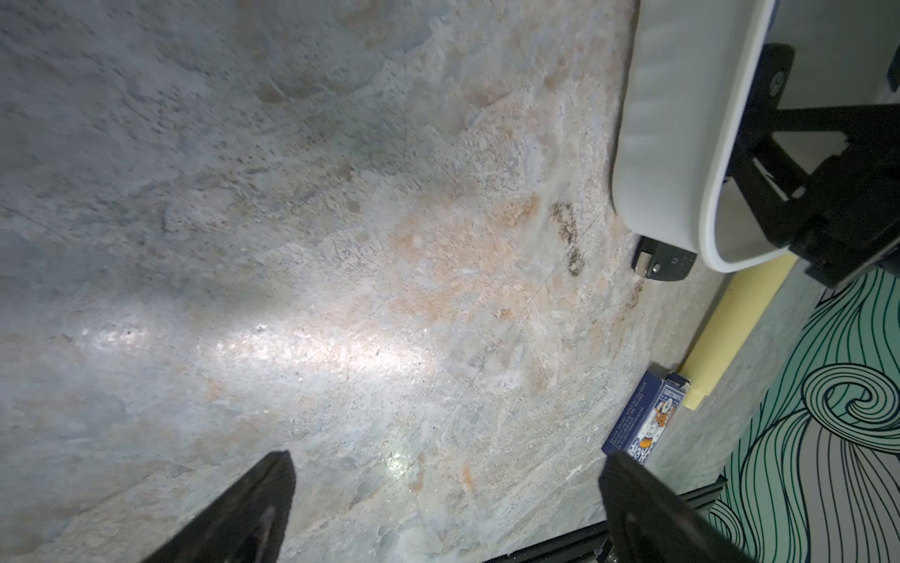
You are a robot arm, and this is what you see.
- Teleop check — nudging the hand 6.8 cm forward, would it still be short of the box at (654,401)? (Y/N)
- Y.
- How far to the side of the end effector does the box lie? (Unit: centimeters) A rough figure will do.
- Best guess: 20 cm right.
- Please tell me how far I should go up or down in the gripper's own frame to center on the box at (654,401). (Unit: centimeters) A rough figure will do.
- You'd move 14 cm down.
